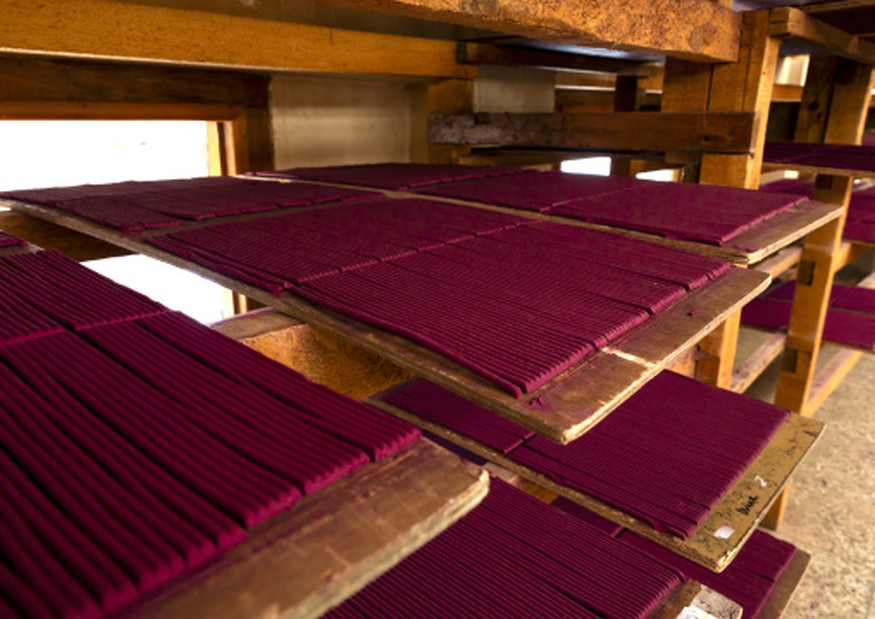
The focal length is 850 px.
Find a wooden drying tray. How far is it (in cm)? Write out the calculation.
Pixel: (736, 249)
Opposite edges: (245, 176), (834, 218)
Apparent span = √((834 - 245)² + (218 - 176)²) = 590 px
Real span ≈ 87.7 cm
Distance from the camera = focal length · real span / apparent span = 850 · 87.7 / 590 = 126.3 cm
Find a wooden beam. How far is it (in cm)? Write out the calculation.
Pixel: (598, 130)
Opposite edges: (429, 130), (753, 130)
Apparent span = 753 - 429 = 324 px
Real span ≈ 67.6 cm
Distance from the camera = focal length · real span / apparent span = 850 · 67.6 / 324 = 177.3 cm
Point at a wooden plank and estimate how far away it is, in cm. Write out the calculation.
Pixel: (722, 516)
Opposite edges: (371, 402), (774, 499)
Apparent span = √((774 - 371)² + (499 - 402)²) = 415 px
Real span ≈ 55.1 cm
Distance from the camera = focal length · real span / apparent span = 850 · 55.1 / 415 = 112.9 cm
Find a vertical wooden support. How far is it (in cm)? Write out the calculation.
Pixel: (729, 169)
Opposite edges: (715, 383), (746, 14)
Apparent span = √((746 - 715)² + (383 - 14)²) = 370 px
Real span ≈ 75.2 cm
Distance from the camera = focal length · real span / apparent span = 850 · 75.2 / 370 = 172.8 cm
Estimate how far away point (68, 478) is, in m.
0.667
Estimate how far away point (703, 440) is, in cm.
125.3
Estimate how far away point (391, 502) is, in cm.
66.5
